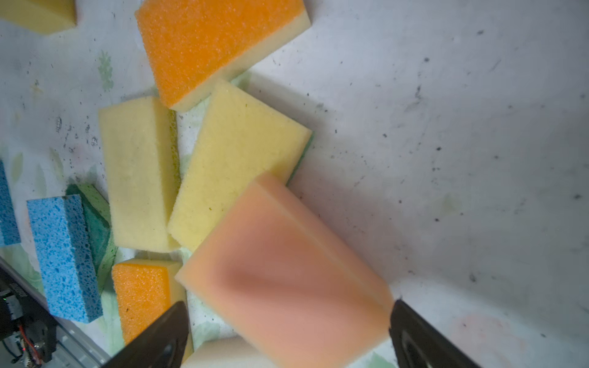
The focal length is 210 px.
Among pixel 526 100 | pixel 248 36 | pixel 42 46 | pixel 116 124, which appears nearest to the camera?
pixel 526 100

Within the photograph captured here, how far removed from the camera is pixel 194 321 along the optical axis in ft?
0.634

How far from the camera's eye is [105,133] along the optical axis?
0.180 meters

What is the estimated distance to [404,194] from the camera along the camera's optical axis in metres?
0.119

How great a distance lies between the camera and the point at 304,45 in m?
0.130

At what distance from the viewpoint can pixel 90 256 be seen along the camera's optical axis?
20.6cm

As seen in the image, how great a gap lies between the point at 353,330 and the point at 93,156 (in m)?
0.291

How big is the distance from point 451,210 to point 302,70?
4.58 inches

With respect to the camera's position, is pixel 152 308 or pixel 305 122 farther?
pixel 152 308

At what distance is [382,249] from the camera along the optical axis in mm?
126

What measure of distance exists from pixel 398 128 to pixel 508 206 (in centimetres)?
6.4

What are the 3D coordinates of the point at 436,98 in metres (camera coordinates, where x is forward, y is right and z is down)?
(0.108, 0.078, -0.048)

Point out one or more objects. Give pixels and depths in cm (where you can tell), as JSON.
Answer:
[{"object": "yellow foam sponge", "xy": [235, 159], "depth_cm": 13.4}, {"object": "peach-pink rectangular foam sponge", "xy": [286, 264]}]

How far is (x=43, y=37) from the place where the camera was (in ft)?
0.765

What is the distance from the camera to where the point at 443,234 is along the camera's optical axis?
4.48 inches

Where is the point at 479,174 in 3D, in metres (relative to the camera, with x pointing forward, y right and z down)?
(0.105, 0.098, -0.010)

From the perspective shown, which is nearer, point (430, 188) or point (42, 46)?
point (430, 188)

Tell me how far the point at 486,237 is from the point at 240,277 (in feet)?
0.425
